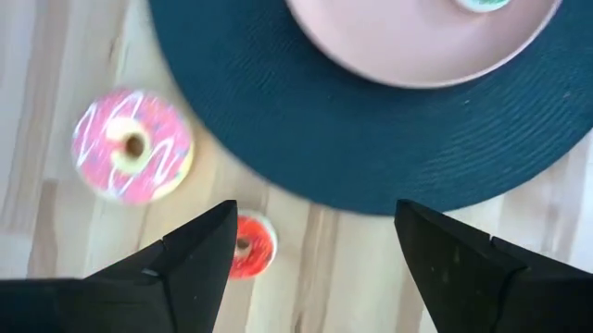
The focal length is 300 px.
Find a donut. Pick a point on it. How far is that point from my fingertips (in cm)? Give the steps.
Where the fingertips would meet: at (324, 216), depth: about 10.9 cm
Donut: at (132, 141), depth: about 21.7 cm
Forward = object depth - fingertip depth = 21.7 - 10.9 = 10.8 cm
Right of the fingertips: about -12.8 cm
Down from the fingertips: about -3.6 cm
Distance = sqrt(forward^2 + right^2 + down^2) = sqrt(10.8^2 + (-12.8)^2 + (-3.6)^2) = 17.1 cm
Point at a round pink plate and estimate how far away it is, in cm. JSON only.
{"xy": [410, 43], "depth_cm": 22.0}
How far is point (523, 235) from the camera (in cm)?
22.5
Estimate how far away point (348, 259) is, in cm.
22.9
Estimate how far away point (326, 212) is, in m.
0.23
